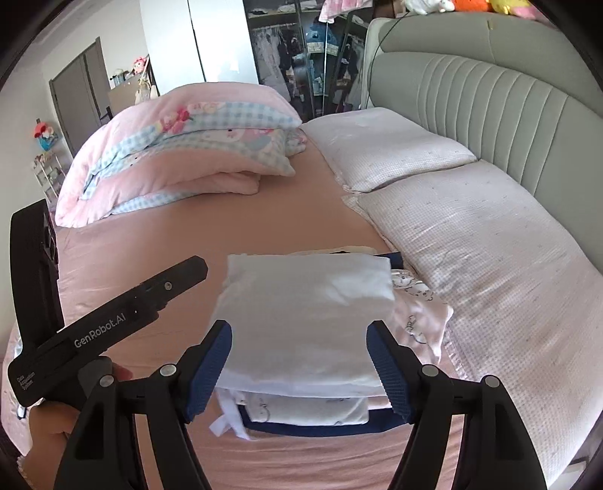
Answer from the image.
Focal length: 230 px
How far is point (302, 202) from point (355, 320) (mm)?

367 millimeters

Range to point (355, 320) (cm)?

22.0 centimeters

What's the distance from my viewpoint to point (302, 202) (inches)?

20.8 inches

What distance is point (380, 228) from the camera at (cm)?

42.3 centimeters

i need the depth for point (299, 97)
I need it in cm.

155.4 centimeters

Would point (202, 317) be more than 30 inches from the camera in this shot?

No

